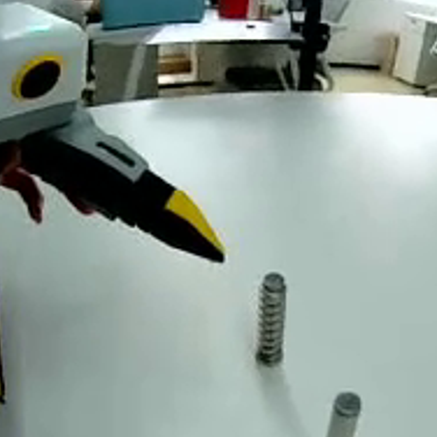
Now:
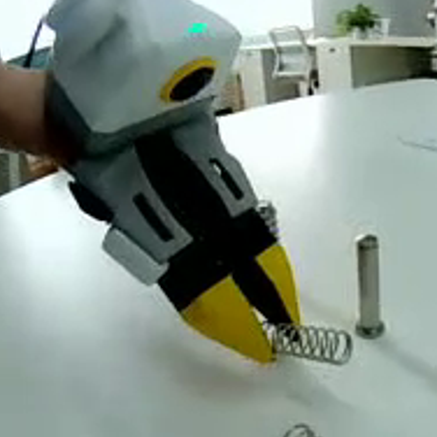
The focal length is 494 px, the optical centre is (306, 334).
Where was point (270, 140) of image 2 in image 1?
[372, 144]
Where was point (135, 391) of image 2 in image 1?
out of view
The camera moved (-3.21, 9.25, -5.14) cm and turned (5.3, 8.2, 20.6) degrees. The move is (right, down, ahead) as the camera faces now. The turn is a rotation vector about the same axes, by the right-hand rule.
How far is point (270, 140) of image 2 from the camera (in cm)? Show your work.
In image 1: (372, 144)
Lens distortion: too large to triangulate
Depth: about 68.4 cm
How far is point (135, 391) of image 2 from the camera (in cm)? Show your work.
In image 1: out of view, so can't triangulate
Depth: about 26.3 cm
